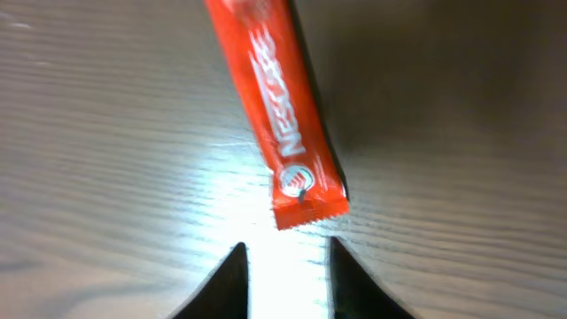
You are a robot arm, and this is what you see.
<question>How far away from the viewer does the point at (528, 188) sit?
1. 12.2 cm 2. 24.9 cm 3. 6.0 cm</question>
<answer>1</answer>
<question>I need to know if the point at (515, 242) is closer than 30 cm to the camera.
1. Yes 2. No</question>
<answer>1</answer>
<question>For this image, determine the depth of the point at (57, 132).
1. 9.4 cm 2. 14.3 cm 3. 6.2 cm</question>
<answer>2</answer>
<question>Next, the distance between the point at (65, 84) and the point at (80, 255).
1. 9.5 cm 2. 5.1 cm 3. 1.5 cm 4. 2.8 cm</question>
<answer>1</answer>
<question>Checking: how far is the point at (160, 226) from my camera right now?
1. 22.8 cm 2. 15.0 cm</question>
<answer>2</answer>
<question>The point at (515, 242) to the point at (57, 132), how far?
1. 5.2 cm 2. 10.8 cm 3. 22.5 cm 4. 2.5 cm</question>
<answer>3</answer>
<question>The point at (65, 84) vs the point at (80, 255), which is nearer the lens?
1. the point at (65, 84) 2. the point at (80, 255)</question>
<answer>1</answer>
